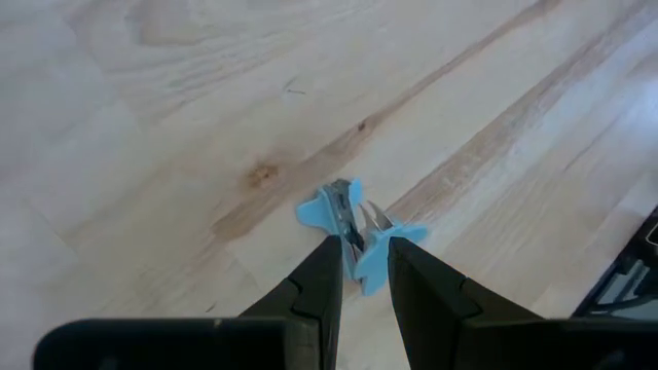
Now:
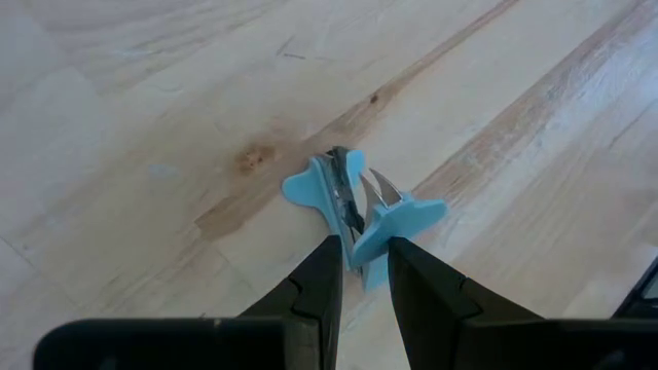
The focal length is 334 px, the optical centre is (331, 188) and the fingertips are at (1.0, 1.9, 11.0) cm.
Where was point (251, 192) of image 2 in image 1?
[258, 202]
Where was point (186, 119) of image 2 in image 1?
[207, 142]
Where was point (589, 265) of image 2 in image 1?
[550, 272]
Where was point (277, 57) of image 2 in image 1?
[282, 92]
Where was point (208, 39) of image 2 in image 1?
[229, 77]
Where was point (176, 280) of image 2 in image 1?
[195, 274]
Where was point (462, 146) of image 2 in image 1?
[436, 167]
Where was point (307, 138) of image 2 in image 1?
[306, 159]
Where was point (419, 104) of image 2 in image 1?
[400, 131]
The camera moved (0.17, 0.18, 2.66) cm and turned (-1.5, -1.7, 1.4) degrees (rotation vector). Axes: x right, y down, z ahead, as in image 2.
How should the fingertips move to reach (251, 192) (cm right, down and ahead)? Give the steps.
In image 1: (258, 202)
Lens distortion: small
With the camera's turn undone = (258, 202) rotated by (1.5, 1.7, -1.4) degrees = (269, 195)
Disparity in x = 269 - 251 = 18 px
Pixels from centre = 269 - 331 = -62 px
Depth = (focal length × move right - pixels from centre × move ahead) / disparity = (334 × 0.17 - (-62) × 2.66) / 18 = (56.78 - (-164.92)) / 18 = 221.7 / 18 = 12.3 cm
Right of the camera = (x - centre x) × depth / focal length = (251 - 331) × 12.3 / 334 = -2.9 cm
Down from the camera = (y - centre y) × depth / focal length = (192 - 188) × 12.3 / 334 = 0.1 cm
Offset = (right, down, depth) - fingertips = (-2.9, 0.1, 12.3) - (1.0, 1.9, 11.0) = (-3.9, -1.8, 1.3) cm
Is that point where the fingertips would close? no
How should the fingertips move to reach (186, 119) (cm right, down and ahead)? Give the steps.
In image 1: (207, 142)
Lens distortion: small
With the camera's turn undone = (207, 142) rotated by (1.5, 1.7, -1.4) degrees = (217, 136)
Disparity in x = 217 - 186 = 31 px
Pixels from centre = 217 - 331 = -114 px
Depth = (focal length × move right - pixels from centre × move ahead) / disparity = (334 × 0.17 - (-114) × 2.66) / 31 = (56.78 - (-303.24)) / 31 = 360.02 / 31 = 11.6 cm
Right of the camera = (x - centre x) × depth / focal length = (186 - 331) × 11.6 / 334 = -5.0 cm
Down from the camera = (y - centre y) × depth / focal length = (119 - 188) × 11.6 / 334 = -2.4 cm
Offset = (right, down, depth) - fingertips = (-5.0, -2.4, 11.6) - (1.0, 1.9, 11.0) = (-6.0, -4.3, 0.6) cm
Is that point where the fingertips would close? no
